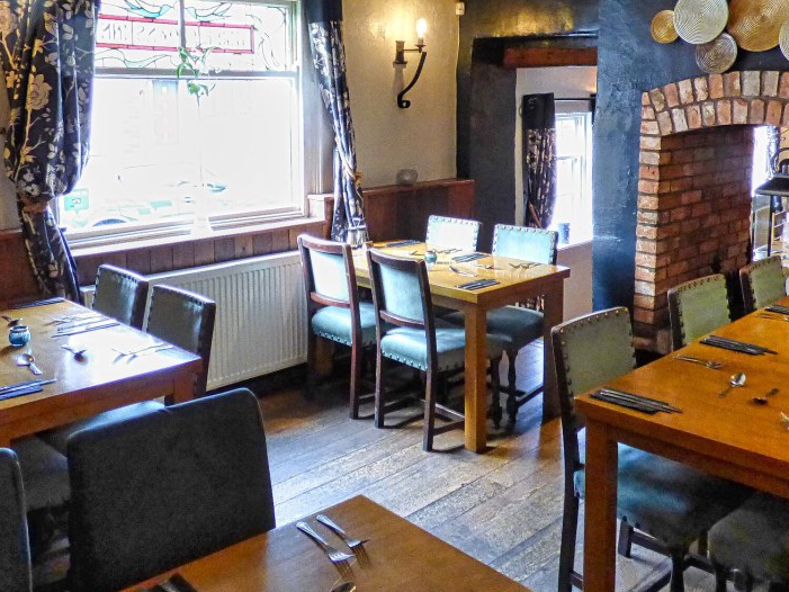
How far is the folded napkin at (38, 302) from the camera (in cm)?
340.3
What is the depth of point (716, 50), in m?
3.85
